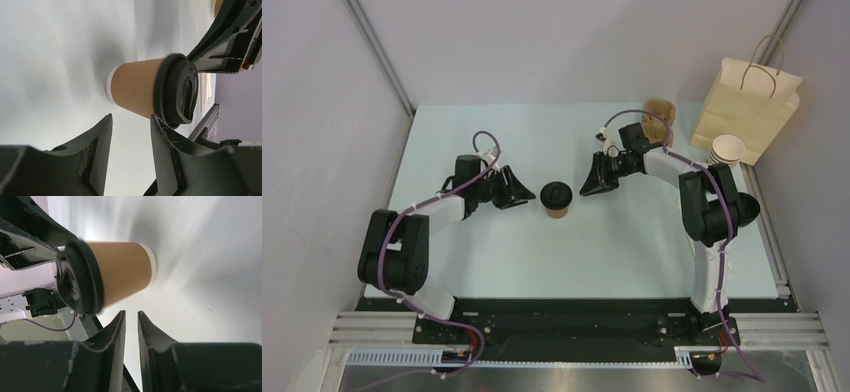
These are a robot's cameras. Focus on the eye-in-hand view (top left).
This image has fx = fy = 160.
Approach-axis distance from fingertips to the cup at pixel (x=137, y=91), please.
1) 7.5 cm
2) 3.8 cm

2)

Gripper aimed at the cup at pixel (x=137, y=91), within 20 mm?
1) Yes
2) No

1)

